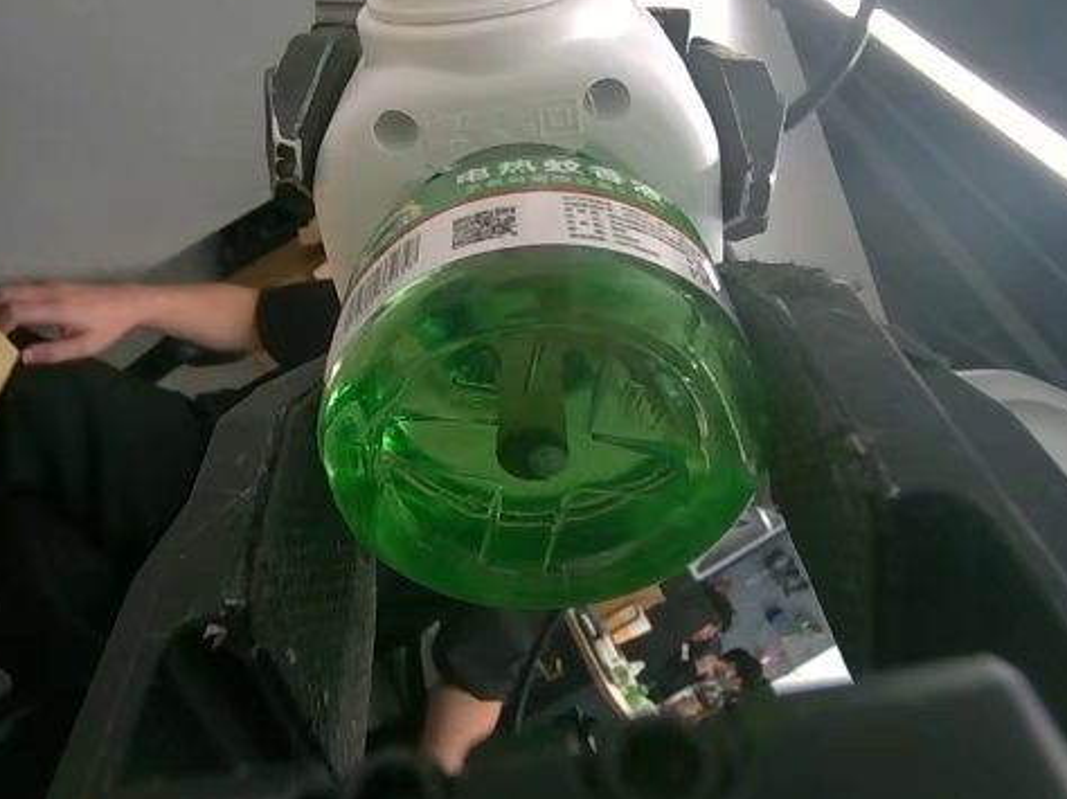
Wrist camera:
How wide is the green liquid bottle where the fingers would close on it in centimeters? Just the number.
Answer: 3.9
